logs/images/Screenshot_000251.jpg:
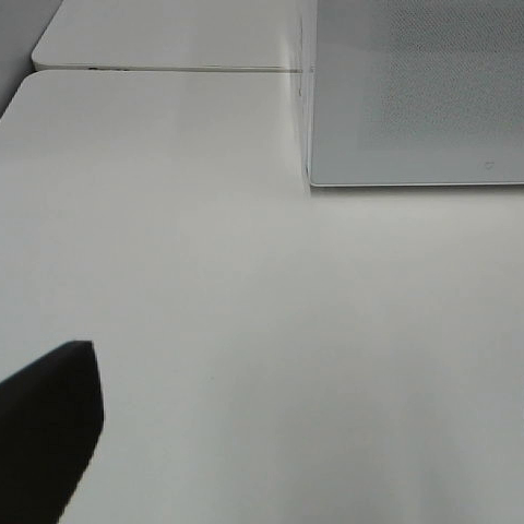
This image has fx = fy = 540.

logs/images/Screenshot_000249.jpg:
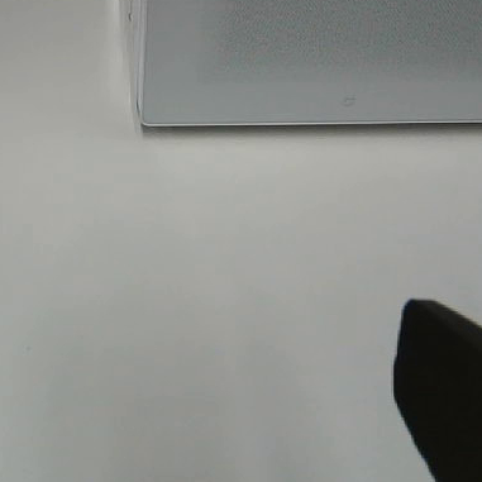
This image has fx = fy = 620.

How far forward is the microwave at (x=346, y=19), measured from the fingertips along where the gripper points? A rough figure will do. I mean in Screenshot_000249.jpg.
364mm more.
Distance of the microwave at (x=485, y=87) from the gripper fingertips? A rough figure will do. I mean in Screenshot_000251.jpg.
The microwave at (x=485, y=87) is 390mm away.
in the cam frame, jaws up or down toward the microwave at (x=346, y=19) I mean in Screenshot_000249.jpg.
Shift up, then it points at the microwave at (x=346, y=19).
